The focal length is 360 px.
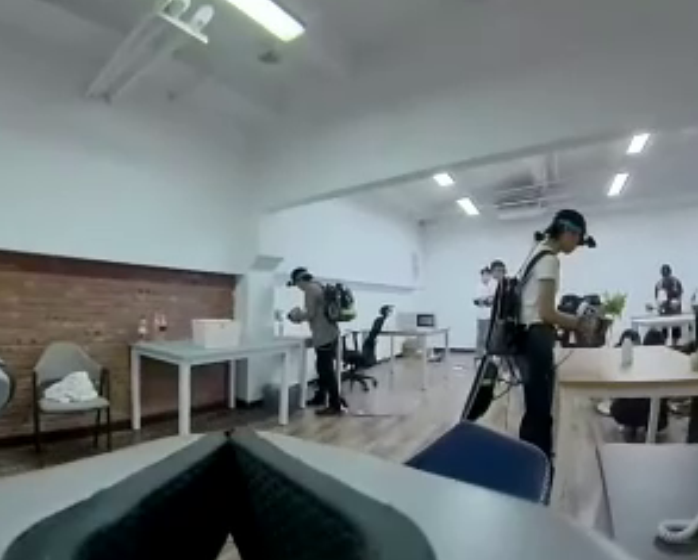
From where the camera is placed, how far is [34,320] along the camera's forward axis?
1.872 m

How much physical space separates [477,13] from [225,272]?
322.9 cm

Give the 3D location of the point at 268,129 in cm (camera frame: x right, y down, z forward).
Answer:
(-81.8, -164.5, 364.9)

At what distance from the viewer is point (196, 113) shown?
3.094m

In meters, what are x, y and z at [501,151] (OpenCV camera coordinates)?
(1.151, -0.908, 2.605)

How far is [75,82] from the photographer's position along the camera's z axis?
1.993 metres

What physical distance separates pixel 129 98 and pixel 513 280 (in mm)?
3184

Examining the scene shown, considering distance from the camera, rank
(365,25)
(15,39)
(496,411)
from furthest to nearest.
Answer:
(496,411) → (365,25) → (15,39)

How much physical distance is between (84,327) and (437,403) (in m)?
3.689

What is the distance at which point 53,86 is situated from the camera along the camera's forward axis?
184.3cm

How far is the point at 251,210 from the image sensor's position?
12.180 ft

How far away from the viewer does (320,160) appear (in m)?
3.345

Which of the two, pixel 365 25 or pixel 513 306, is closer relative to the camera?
pixel 513 306

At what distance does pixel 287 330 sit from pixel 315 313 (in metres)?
0.687

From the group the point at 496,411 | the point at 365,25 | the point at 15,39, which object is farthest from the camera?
the point at 496,411

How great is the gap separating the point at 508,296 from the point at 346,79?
95.33 inches

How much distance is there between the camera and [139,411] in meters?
2.534

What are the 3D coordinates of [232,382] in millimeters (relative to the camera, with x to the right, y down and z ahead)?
(-1161, 1086, 3522)

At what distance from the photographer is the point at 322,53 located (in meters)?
2.724

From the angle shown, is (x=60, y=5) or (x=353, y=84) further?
(x=353, y=84)

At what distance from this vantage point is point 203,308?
3.283m

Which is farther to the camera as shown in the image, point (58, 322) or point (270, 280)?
point (270, 280)

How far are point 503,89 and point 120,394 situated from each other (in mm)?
3844
